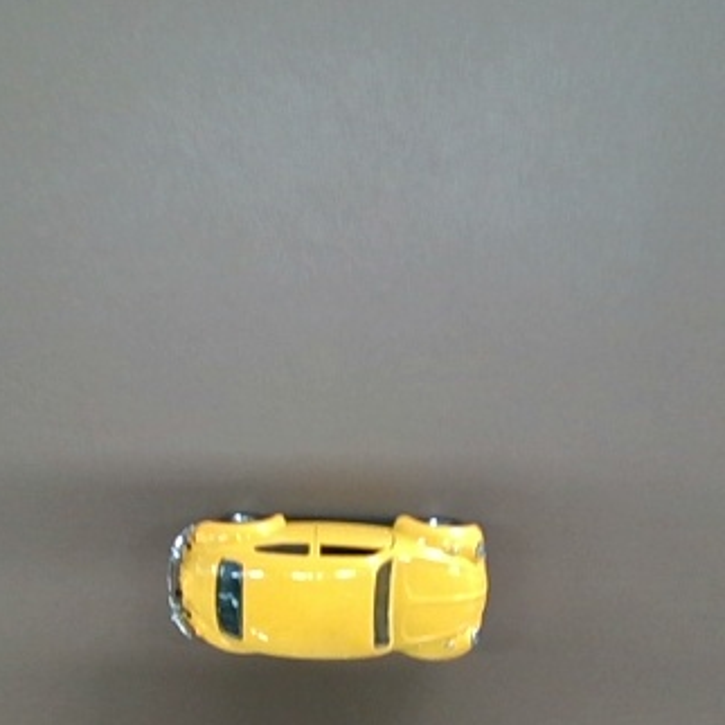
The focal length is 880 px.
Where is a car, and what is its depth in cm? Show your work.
Position in the image: (327, 586)
Opposite edges: (169, 584), (487, 589)
Apparent span = sqrt((487 - 169)^2 + (589 - 584)^2) = 318 px
Real span ≈ 10.9 cm
Distance = focal length * real span / apparent span = 880 * 10.9 / 318 = 30.2 cm
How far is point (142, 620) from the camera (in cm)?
31.9
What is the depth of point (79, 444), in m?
0.307
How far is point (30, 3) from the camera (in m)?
0.282
